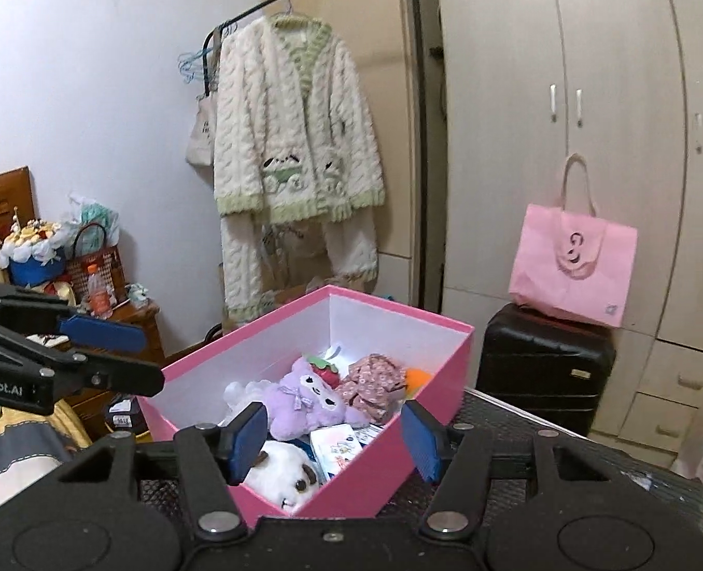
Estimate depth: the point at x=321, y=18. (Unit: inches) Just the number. 48.8
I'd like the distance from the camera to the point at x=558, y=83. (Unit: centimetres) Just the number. 83.1
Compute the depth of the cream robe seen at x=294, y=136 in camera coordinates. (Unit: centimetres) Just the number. 105.1
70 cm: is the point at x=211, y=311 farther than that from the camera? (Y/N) Y
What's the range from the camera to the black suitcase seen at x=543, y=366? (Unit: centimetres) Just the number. 87.0
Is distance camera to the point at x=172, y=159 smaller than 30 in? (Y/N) N
